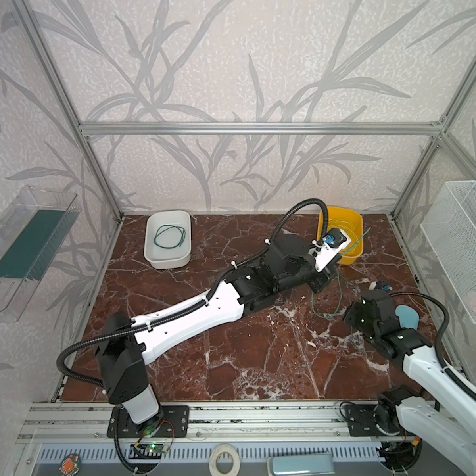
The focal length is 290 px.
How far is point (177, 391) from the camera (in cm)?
80.3
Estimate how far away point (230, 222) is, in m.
1.218
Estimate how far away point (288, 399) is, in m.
0.790
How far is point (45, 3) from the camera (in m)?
0.724
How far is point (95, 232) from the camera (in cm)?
111.9
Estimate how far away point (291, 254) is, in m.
0.510
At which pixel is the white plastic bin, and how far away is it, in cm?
(167, 237), 115.1 cm
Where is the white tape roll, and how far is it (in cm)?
(224, 459), 70.6 cm
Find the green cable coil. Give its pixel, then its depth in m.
(163, 228), 1.174 m
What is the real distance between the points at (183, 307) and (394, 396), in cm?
53.9
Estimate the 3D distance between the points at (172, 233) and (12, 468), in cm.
78.8
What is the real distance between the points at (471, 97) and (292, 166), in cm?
57.1
